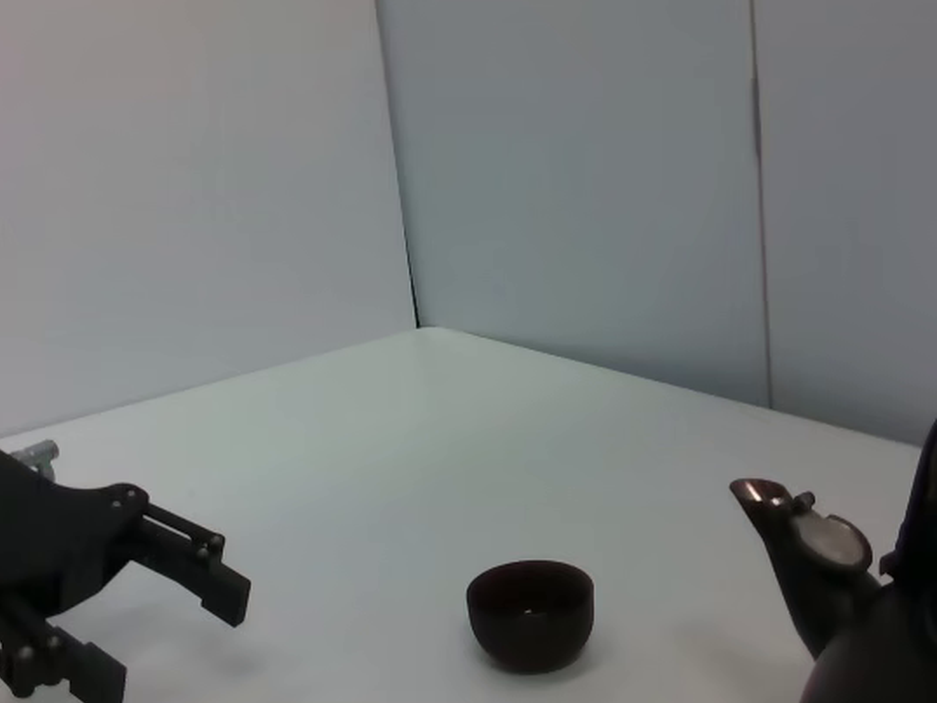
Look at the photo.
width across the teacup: 4.8 cm
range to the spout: 33.9 cm
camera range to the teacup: 40.5 cm
